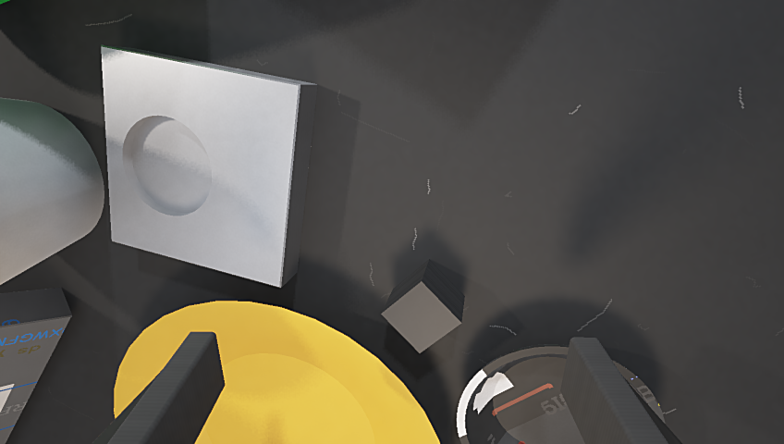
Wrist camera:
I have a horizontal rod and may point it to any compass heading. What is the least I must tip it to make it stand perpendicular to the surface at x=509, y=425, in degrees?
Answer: 90 degrees
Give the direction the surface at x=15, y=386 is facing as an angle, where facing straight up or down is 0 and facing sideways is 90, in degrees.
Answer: 64 degrees
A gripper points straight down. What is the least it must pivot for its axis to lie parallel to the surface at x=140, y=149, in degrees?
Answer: 90 degrees
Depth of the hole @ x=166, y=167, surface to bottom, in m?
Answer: 0.004 m
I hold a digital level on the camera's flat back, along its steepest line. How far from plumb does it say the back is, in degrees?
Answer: 68 degrees
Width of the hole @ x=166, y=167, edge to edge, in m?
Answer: 0.036 m
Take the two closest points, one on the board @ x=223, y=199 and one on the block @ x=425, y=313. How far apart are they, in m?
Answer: 0.039 m
